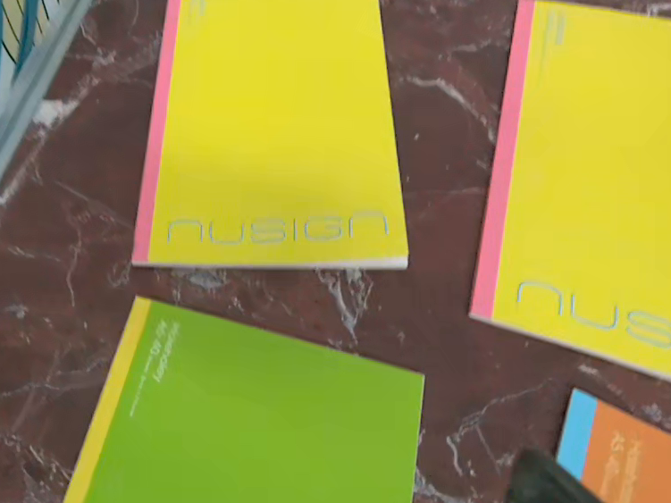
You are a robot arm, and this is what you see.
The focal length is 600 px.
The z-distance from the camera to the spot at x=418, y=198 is 35.4 cm.
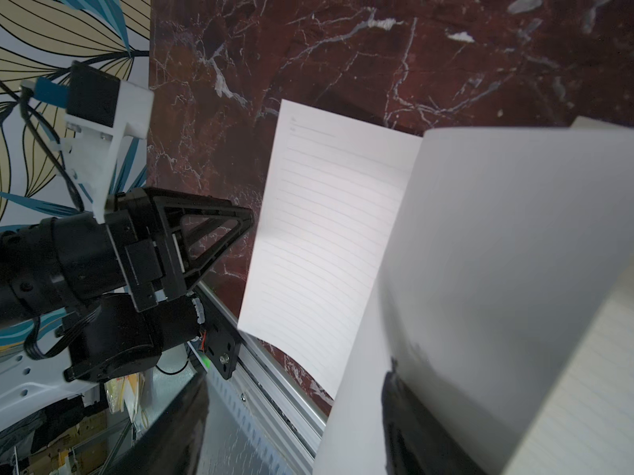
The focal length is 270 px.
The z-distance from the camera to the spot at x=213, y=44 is 30.1 cm.
